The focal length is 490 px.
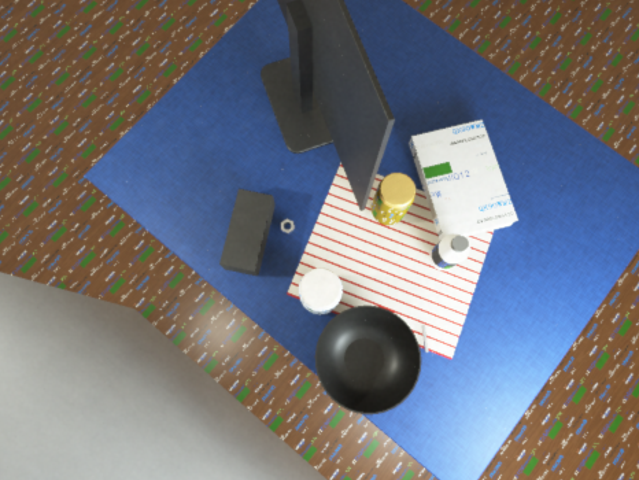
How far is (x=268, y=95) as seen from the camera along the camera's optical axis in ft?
3.491

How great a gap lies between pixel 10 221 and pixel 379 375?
5.338 feet

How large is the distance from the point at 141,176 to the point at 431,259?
24.42 inches

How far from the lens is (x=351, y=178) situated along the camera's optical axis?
0.903m

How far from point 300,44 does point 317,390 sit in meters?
1.251

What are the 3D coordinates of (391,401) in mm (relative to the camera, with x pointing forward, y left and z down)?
(876, -130, 290)

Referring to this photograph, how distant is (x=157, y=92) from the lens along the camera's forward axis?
2.002 meters

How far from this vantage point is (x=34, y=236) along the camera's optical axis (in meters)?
1.857

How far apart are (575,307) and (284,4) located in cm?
82.9

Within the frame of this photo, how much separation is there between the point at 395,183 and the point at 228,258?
0.342 meters

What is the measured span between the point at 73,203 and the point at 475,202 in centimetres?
154.9

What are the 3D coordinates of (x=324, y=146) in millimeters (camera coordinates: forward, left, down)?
(1047, -11, -199)

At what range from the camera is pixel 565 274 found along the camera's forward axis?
3.237 ft

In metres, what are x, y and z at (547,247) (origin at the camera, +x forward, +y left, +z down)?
(1.000, -0.466, 0.016)

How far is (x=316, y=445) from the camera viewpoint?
5.550 ft

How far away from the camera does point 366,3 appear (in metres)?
1.130

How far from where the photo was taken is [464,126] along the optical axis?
1024mm

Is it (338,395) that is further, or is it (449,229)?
(449,229)

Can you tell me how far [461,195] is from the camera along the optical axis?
988mm
